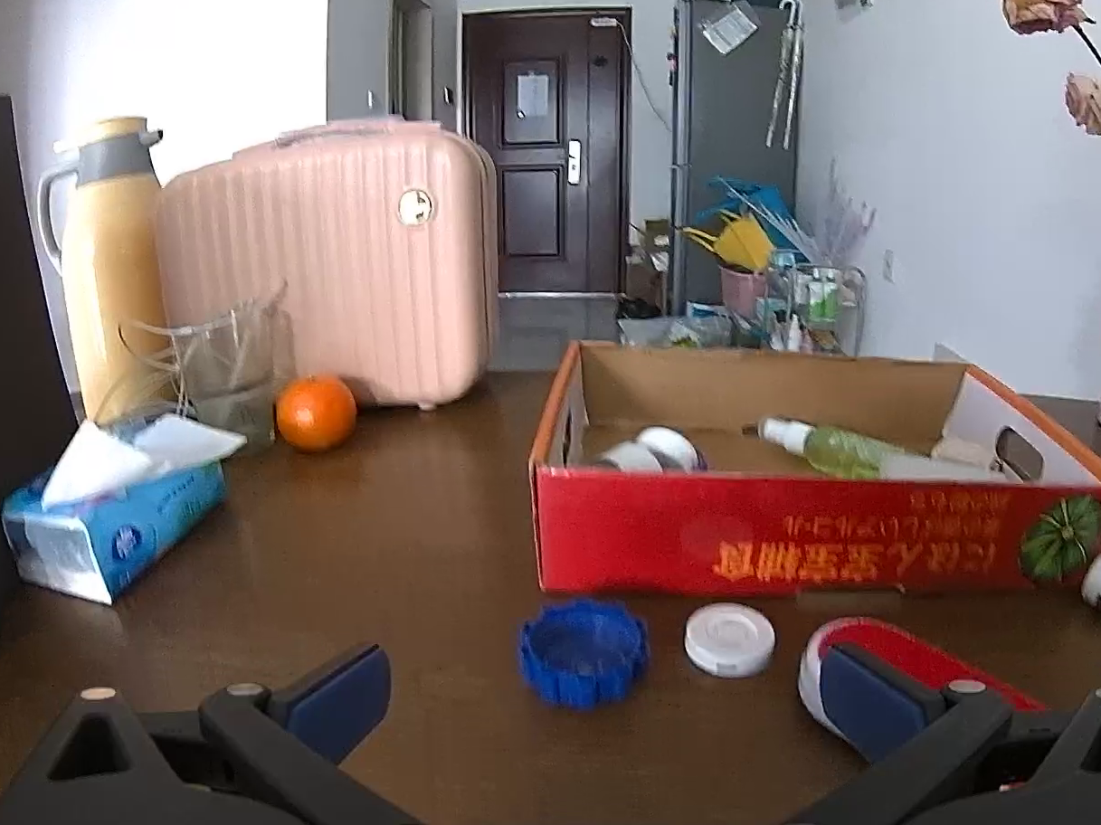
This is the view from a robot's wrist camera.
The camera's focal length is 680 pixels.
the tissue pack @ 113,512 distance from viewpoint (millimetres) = 312
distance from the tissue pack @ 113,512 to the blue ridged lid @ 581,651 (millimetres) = 278
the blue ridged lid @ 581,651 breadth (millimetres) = 55
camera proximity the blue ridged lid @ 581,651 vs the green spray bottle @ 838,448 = blue ridged lid
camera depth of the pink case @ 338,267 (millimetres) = 504
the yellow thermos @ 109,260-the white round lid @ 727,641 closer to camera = white round lid
